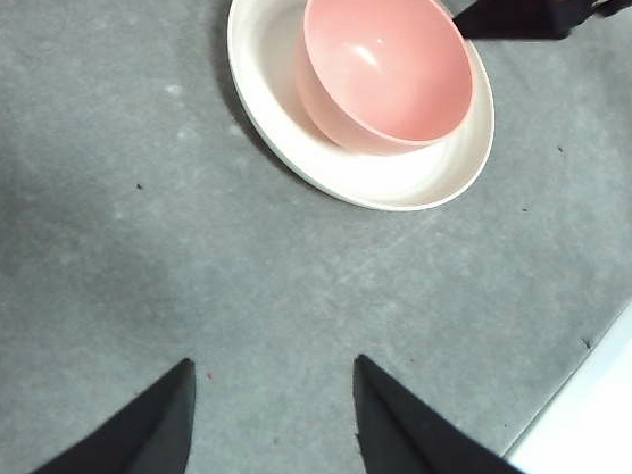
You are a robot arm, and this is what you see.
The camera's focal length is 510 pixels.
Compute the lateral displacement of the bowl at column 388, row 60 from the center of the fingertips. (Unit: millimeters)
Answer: 79 millimetres to the right.
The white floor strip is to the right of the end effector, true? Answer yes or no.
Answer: Yes.
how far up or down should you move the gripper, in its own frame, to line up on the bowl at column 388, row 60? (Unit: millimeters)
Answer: 67 millimetres up.
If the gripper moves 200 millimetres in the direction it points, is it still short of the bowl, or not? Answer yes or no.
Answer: Yes.
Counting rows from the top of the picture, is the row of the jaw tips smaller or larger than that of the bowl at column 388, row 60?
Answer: Larger.
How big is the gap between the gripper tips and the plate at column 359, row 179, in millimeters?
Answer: Approximately 237 millimetres.
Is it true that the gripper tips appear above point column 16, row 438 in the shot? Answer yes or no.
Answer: Yes.
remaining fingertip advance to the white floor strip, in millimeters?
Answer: Approximately 184 millimetres.
